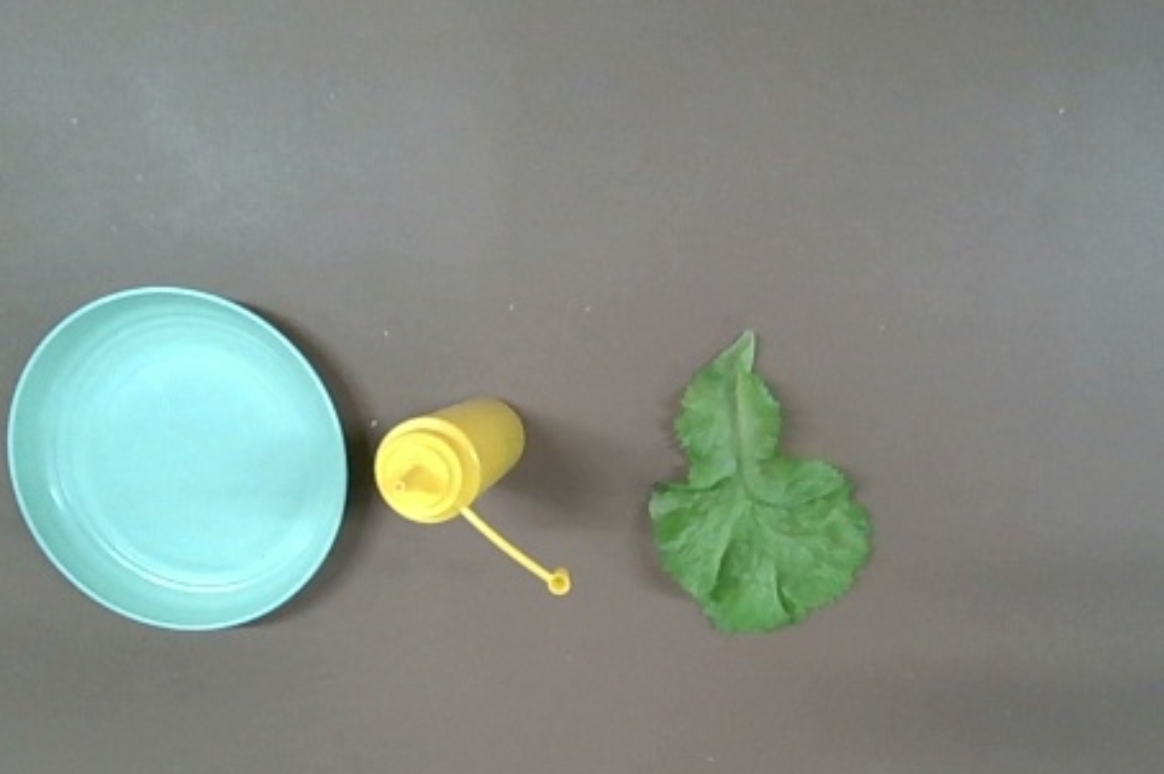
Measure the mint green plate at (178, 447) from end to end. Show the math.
Physical size ~ 20.1 cm
Opposite edges: (51, 333), (305, 586)
Size in pixels = sqrt((305 - 51)**2 + (586 - 333)**2) = 359 px
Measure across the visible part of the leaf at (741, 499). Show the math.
Physical size ~ 13.8 cm
Opposite edges: (683, 411), (813, 607)
Size in pixels = sqrt((813 - 683)**2 + (607 - 411)**2) = 235 px
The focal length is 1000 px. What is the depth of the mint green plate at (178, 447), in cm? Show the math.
Depth = focal length * physical size / size in pixels = 1000 * 20.1 / 359 = 56.0 cm
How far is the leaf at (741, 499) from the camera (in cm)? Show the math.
Depth = focal length * physical size / size in pixels = 1000 * 13.8 / 235 = 58.7 cm
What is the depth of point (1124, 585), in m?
0.58
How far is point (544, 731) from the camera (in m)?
0.61
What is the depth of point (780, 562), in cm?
57.4
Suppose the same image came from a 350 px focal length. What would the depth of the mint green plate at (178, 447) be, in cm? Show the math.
Depth = focal length * physical size / size in pixels = 350 * 20.1 / 359 = 19.6 cm
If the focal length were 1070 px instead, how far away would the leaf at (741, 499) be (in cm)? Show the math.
Depth = focal length * physical size / size in pixels = 1070 * 13.8 / 235 = 62.8 cm
